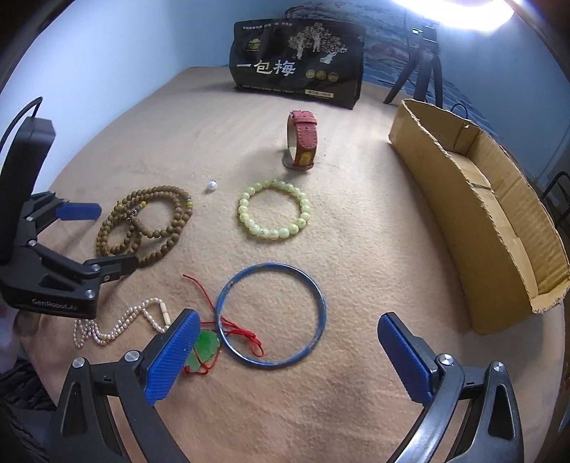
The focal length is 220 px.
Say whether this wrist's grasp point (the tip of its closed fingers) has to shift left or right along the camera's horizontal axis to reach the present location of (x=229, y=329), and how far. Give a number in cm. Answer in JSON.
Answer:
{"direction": "left", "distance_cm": 3.7}

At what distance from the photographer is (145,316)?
0.438 feet

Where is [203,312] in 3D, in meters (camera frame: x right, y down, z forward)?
(-0.056, 0.044, 0.136)

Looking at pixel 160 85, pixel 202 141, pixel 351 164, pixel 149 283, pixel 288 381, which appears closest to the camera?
pixel 288 381

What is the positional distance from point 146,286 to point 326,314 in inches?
5.39

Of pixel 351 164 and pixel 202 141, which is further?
pixel 202 141

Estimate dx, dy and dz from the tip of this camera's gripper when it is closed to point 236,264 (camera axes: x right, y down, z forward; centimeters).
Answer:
(-3.7, -2.5, 2.4)

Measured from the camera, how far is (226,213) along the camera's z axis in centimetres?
17.6

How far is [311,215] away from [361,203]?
0.157 feet

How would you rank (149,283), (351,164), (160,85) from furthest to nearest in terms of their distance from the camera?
1. (160,85)
2. (351,164)
3. (149,283)

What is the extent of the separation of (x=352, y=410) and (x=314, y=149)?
19.6 cm

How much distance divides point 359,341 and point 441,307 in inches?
2.89

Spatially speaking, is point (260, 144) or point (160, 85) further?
point (160, 85)

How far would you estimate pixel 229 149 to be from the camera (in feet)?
0.733

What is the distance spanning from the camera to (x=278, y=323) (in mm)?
133

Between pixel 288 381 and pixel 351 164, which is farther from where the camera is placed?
pixel 351 164

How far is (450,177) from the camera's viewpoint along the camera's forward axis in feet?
0.428

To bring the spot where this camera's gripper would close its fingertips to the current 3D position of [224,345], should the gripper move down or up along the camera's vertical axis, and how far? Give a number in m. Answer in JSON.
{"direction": "down", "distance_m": 0.025}

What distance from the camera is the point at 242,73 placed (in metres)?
0.298

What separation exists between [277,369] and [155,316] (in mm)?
94

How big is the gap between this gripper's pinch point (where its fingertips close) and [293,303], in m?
0.010

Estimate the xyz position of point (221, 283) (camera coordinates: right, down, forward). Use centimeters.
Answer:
(-4.6, 2.5, 14.6)

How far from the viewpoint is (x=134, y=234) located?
0.167 metres

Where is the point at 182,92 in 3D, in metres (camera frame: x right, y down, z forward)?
(-0.232, -0.346, 0.357)

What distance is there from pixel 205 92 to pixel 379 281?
45.7 cm

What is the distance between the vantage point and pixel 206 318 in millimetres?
134

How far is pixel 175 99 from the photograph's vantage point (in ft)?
1.105
